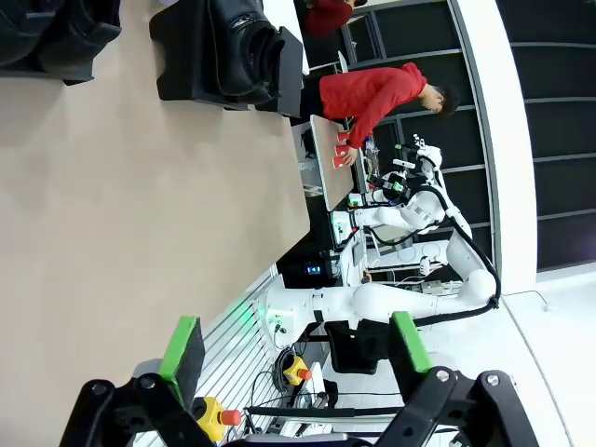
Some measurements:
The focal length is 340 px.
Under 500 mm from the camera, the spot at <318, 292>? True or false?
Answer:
false
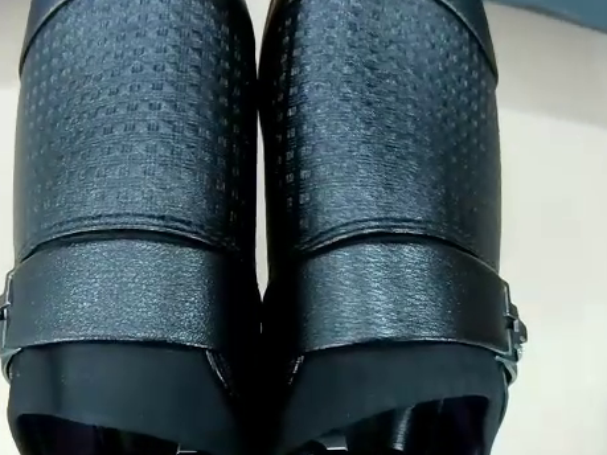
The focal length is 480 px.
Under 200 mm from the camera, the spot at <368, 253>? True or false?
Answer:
true
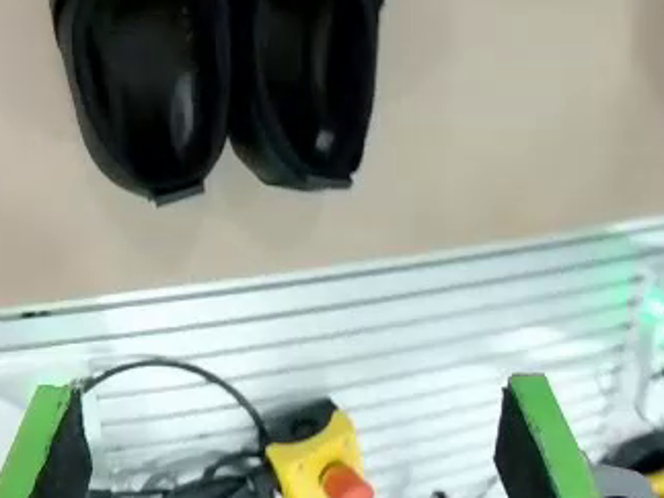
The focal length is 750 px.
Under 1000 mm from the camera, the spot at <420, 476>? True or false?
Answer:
true
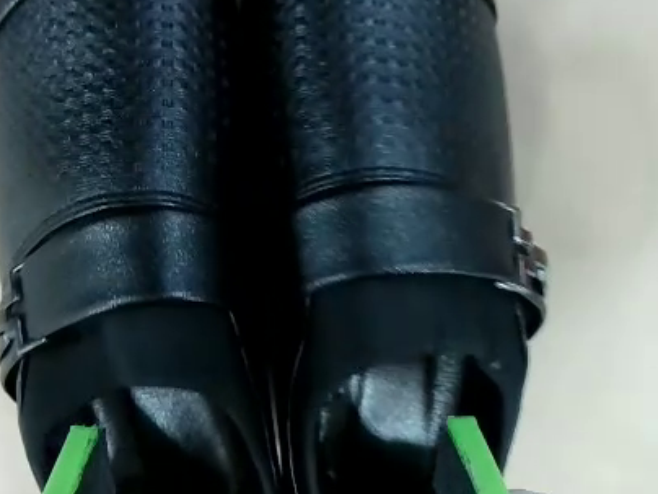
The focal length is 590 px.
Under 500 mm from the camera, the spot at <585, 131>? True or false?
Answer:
true
